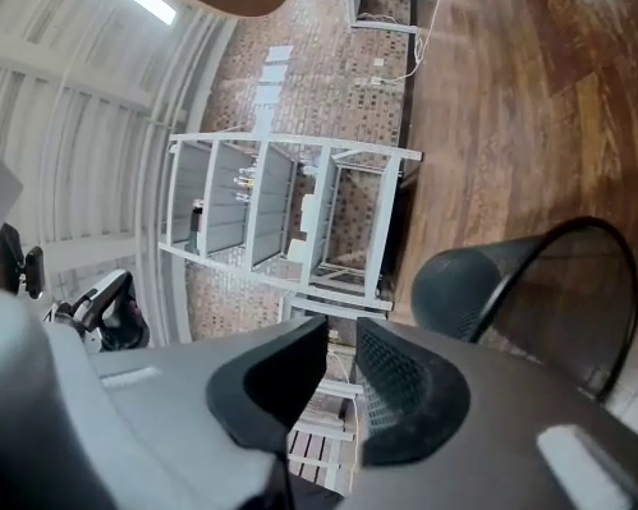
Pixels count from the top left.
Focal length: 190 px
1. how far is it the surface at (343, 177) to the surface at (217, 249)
1.20 m
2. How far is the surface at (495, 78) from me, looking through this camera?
0.24 m
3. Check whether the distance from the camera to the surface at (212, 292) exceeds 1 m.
yes
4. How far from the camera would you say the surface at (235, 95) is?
1.56 m
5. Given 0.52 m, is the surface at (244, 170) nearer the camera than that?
no
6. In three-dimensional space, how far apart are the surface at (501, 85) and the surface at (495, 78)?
0.05 m
